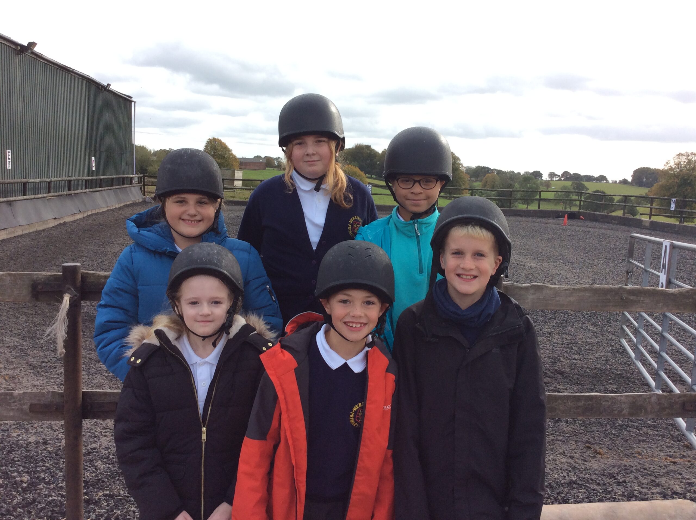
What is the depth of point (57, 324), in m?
2.256
